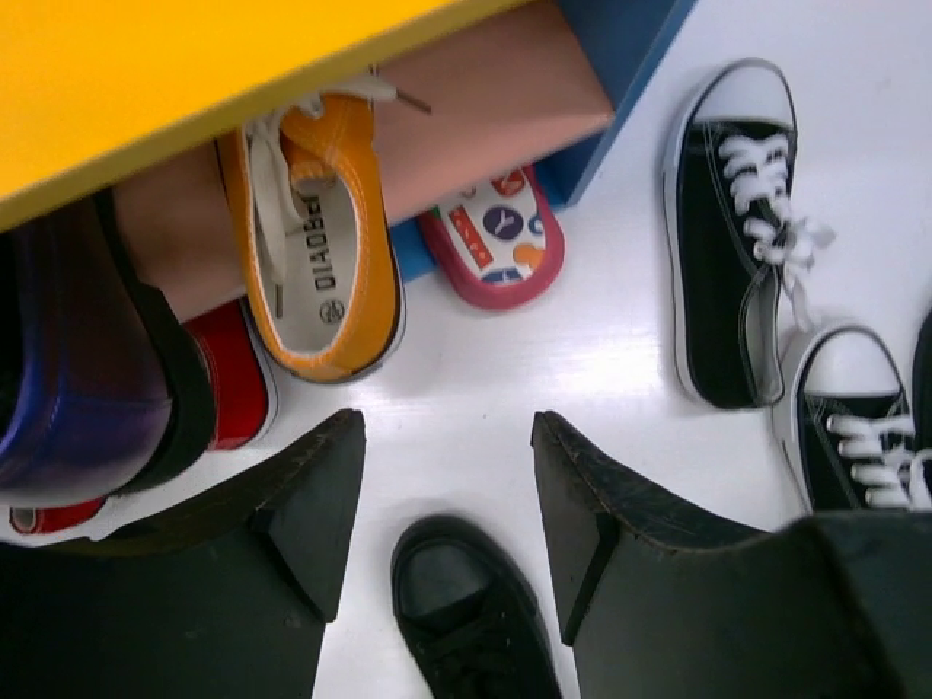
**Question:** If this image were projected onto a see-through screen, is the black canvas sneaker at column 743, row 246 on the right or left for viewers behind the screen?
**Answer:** left

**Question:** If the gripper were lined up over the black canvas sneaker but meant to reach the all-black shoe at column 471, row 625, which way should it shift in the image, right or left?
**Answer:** left

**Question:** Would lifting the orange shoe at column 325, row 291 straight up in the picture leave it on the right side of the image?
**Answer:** no

